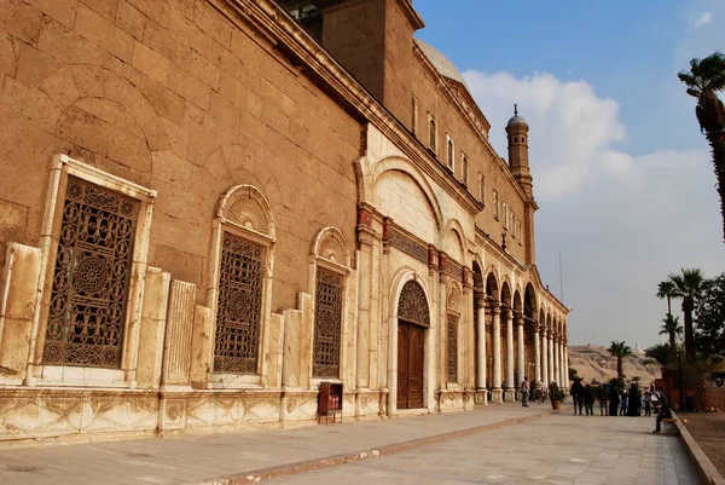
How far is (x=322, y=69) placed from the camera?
11648 mm

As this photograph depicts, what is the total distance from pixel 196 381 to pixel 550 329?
36576mm

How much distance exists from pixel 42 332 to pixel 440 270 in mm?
12466

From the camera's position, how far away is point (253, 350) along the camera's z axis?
955cm

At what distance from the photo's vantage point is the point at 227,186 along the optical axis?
9109 millimetres

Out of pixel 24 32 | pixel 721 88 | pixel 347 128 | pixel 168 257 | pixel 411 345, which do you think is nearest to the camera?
pixel 24 32

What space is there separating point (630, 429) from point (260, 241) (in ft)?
34.6

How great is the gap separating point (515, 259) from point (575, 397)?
1141 cm

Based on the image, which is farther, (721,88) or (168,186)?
(721,88)

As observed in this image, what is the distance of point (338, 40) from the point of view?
16.6 m

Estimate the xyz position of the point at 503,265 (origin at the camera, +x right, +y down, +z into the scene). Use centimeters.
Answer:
(698, 114, 2988)

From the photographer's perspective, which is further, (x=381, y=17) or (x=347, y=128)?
(x=381, y=17)

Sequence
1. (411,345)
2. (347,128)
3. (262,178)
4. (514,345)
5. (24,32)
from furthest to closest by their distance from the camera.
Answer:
1. (514,345)
2. (411,345)
3. (347,128)
4. (262,178)
5. (24,32)

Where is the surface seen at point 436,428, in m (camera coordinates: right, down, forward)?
(1.42, 3.56, 11.53)

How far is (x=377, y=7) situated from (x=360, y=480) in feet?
44.0

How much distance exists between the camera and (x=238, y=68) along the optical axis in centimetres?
966

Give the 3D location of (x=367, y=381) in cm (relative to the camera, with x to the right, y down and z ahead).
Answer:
(12, 298, 1292)

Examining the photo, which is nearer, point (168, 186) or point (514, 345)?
point (168, 186)

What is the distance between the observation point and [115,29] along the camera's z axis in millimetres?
7484

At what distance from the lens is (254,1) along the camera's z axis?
970 centimetres

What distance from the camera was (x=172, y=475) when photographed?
16.8 feet

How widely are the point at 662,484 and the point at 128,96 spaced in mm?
7769

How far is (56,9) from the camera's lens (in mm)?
6734
